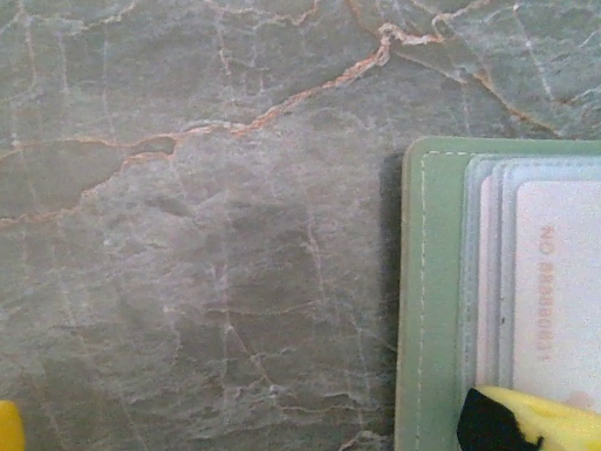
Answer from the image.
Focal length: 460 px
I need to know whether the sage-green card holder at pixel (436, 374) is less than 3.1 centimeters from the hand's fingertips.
nope
